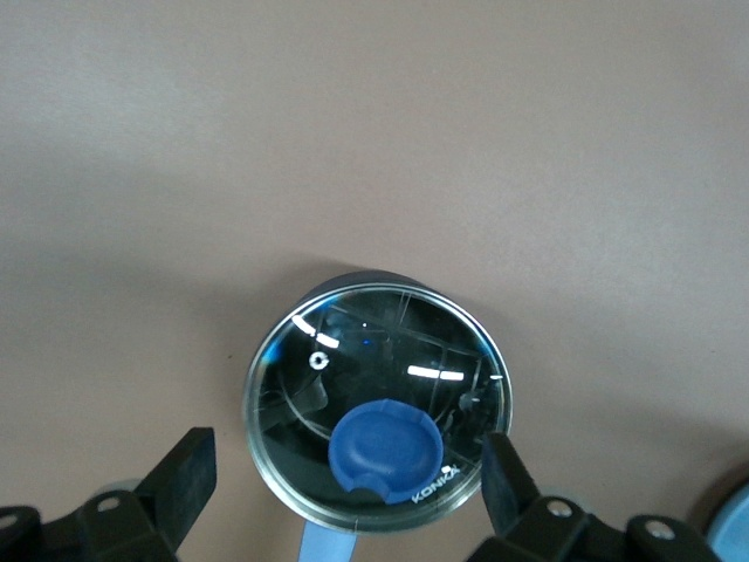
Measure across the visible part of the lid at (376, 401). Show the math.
Real size ≈ 17.2 cm
Opposite edges: (313, 520), (434, 293)
Apparent size = sqrt((434 - 313)^2 + (520 - 293)^2) = 257 px
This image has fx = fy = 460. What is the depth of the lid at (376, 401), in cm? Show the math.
Depth = focal length * real size / apparent size = 460 * 17.2 / 257 = 30.8 cm
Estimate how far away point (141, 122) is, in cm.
33.3
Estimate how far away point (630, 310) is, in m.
0.378
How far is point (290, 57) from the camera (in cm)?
33.2
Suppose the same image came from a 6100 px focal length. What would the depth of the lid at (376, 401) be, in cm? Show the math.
Depth = focal length * real size / apparent size = 6100 * 17.2 / 257 = 408.2 cm
